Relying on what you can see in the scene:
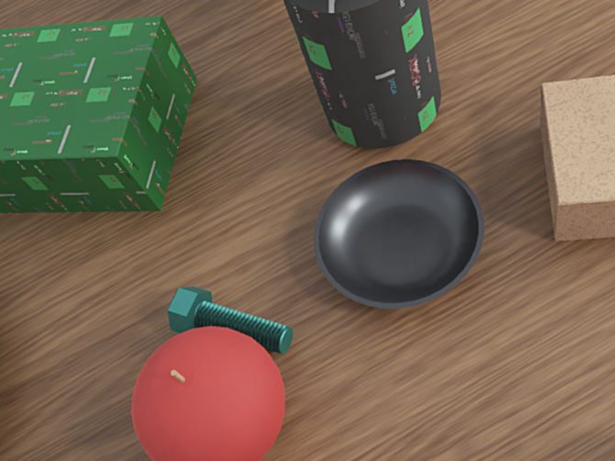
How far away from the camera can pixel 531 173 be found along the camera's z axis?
428 millimetres

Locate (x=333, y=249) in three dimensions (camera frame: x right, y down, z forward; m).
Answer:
(0.015, 0.011, 0.423)

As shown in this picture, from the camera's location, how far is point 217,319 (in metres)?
0.41

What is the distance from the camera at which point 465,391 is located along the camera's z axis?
374 millimetres

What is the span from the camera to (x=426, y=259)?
1.354 ft

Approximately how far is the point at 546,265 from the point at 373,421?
4.97 inches

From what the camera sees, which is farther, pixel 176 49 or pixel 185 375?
pixel 176 49

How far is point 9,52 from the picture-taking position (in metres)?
0.50

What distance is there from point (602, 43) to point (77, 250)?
0.36m

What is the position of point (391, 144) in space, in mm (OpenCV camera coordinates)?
(52, -53, 454)

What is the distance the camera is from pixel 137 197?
0.47 metres

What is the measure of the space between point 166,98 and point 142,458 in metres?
0.23

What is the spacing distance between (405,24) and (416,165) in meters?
0.08

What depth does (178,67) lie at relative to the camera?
1.665ft

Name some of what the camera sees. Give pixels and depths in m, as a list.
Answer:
- bolt (204, 313): 0.413 m
- bowl (398, 233): 0.425 m

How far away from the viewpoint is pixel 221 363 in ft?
1.13
